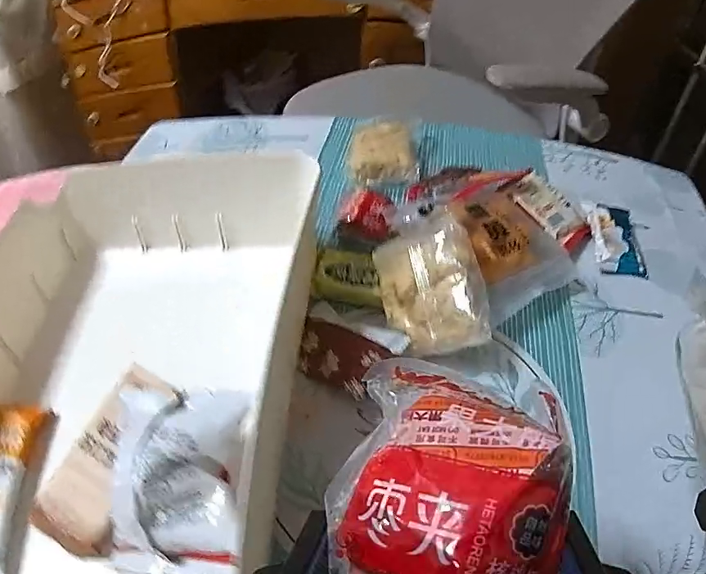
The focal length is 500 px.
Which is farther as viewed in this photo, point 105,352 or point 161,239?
point 161,239

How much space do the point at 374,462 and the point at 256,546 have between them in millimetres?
132

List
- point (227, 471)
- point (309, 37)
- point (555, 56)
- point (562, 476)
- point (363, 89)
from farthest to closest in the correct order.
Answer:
point (309, 37) → point (363, 89) → point (555, 56) → point (227, 471) → point (562, 476)

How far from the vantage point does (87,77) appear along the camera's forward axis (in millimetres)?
1184

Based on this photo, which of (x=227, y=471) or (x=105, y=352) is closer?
(x=227, y=471)

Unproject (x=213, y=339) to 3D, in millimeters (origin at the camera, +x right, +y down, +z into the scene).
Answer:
(-96, 33, 338)

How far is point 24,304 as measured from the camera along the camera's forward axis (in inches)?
13.27

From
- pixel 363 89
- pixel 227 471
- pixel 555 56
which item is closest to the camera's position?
pixel 227 471

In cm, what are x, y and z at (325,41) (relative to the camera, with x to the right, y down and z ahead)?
(-12.0, -82.9, 155.0)

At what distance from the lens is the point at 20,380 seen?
0.321 meters

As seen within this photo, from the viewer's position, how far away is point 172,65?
47.05 inches

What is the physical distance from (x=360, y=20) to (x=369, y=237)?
37.87 inches

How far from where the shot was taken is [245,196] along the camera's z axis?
0.362m

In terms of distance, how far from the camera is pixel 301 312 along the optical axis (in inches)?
12.29

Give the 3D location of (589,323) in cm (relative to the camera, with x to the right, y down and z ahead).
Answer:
(17.6, 2.3, 34.8)

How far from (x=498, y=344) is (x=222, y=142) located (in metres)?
0.364

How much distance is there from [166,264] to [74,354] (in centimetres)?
10.1

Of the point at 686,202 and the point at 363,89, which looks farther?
the point at 363,89

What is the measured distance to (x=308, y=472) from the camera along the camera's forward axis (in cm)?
27.4

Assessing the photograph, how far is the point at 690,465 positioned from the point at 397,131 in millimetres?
381

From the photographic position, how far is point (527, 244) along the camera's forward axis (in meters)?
0.349

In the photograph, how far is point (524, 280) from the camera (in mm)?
333

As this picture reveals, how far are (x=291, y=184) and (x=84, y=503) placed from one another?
0.246 meters
